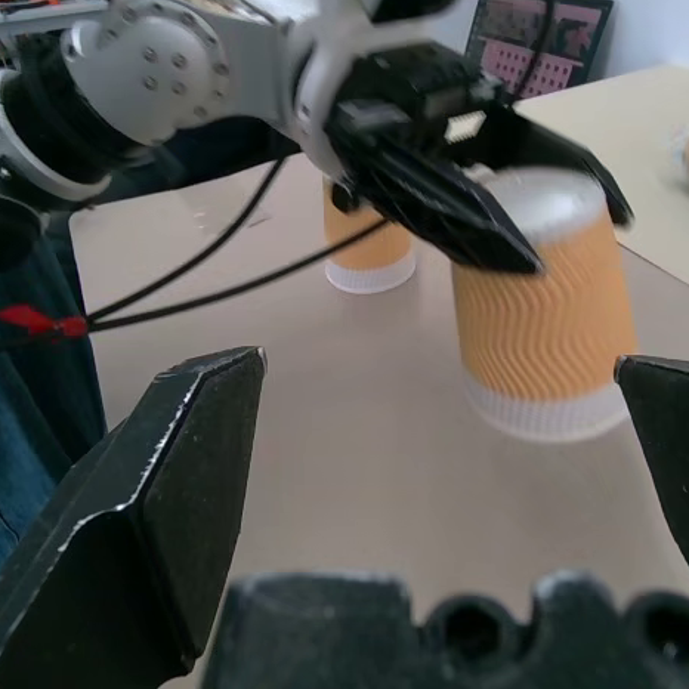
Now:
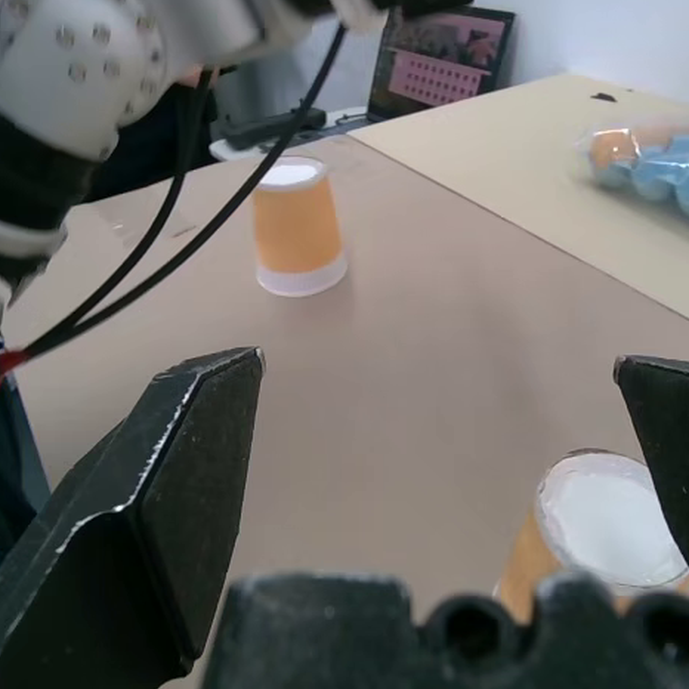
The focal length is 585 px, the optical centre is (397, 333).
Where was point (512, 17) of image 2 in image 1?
[610, 4]
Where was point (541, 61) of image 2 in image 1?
[639, 52]
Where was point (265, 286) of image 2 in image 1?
[332, 281]
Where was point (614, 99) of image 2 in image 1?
out of view
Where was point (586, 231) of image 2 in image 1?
[672, 239]
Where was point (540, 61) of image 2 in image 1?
[637, 52]
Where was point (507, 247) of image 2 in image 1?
hidden
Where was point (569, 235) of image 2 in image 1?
[654, 243]
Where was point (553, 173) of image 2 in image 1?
[642, 174]
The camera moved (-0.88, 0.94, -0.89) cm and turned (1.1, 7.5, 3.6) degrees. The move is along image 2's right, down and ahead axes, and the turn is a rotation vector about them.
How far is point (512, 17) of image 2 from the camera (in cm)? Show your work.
Same point in image 1: (610, 4)
Lens distortion: small
With the camera's turn undone = (610, 4) rotated by (-1.1, -7.5, -3.6) degrees = (506, 20)
Shift in x = 506 − 512 = -6 px, too small to triangulate
Estimated depth ≈ 88.8 cm
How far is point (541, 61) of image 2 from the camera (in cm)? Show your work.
Same point in image 1: (639, 52)
Lens distortion: small
With the camera's turn undone = (639, 52) rotated by (-1.1, -7.5, -3.6) degrees = (535, 65)
Shift in x = 535 − 541 = -6 px, too small to triangulate
Estimated depth ≈ 88.7 cm
